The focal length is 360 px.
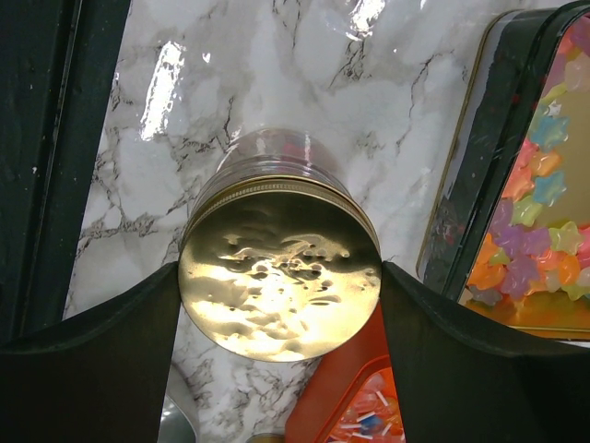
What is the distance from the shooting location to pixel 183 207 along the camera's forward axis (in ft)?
0.742

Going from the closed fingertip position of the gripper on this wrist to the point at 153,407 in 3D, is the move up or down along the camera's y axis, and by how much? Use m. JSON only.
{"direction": "down", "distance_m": 0.038}

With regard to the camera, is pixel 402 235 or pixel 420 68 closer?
pixel 420 68

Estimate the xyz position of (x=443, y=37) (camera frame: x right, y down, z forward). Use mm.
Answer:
(75, -95, 184)

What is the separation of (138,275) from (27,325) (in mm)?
105

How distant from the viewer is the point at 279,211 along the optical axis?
0.421 ft

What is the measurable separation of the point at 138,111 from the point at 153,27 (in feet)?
0.143

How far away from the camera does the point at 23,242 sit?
236mm

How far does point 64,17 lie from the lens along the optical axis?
17.7 centimetres

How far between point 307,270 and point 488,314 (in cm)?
16.7

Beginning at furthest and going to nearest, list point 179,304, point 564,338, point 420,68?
1. point 564,338
2. point 420,68
3. point 179,304

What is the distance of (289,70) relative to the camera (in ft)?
0.622

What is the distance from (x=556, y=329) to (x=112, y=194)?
291 mm

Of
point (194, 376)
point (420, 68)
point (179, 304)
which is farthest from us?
point (194, 376)

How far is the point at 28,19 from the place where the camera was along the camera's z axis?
0.175 metres

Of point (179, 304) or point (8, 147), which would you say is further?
point (8, 147)

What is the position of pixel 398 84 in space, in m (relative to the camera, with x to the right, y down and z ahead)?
(0.055, -0.075, 0.195)

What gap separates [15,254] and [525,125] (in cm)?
30.6

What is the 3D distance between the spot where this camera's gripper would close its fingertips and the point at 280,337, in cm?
2.8

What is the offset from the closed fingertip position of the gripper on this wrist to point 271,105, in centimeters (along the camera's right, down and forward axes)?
(-0.8, -8.4, 4.9)

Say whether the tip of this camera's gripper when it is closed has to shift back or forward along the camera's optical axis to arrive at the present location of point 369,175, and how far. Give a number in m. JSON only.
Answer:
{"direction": "forward", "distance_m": 0.070}

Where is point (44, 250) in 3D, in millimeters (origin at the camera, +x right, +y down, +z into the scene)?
(-170, 18, 240)

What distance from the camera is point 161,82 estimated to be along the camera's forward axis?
0.191 m

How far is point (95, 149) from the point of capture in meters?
0.209

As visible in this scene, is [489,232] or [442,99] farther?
[489,232]

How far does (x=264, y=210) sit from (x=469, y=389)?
82 millimetres

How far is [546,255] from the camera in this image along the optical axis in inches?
9.32
